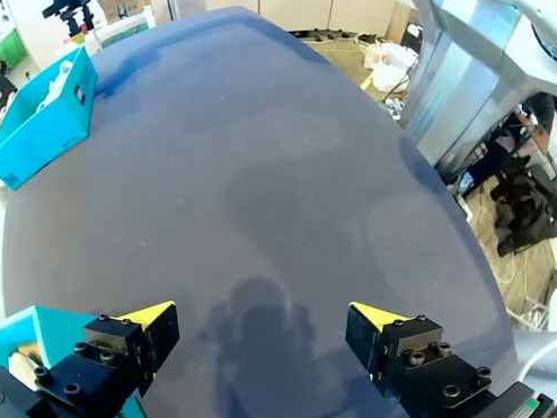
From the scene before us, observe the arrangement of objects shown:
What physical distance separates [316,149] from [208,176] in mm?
190

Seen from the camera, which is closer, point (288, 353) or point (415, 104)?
point (288, 353)

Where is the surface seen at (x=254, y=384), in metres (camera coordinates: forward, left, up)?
(0.240, 0.027, -0.221)

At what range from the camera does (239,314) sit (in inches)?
11.05

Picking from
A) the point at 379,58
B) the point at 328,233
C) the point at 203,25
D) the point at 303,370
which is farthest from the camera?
the point at 379,58

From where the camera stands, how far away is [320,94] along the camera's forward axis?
1.575 ft

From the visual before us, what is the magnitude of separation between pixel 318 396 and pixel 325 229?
236 mm

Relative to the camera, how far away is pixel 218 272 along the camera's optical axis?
30.4cm

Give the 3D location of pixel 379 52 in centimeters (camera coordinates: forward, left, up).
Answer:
(178.2, -99.1, 150.5)

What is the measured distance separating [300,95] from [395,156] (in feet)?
0.77

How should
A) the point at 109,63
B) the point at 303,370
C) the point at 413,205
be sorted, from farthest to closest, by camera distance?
the point at 109,63 → the point at 413,205 → the point at 303,370

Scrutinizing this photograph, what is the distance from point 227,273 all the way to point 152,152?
0.26 meters

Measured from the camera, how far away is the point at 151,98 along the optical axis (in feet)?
1.51

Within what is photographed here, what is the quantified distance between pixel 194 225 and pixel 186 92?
33.1 centimetres

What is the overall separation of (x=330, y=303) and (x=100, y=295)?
13.30 inches

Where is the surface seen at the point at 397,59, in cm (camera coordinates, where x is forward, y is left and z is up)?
(172.6, -114.6, 142.0)

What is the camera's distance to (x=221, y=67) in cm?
51.9

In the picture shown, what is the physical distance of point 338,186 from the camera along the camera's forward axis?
374 mm

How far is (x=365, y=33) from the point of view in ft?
7.14

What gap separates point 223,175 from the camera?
37.1 centimetres

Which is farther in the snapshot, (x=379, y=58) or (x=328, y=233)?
(x=379, y=58)

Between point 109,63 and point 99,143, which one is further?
point 109,63

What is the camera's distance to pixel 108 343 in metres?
0.06
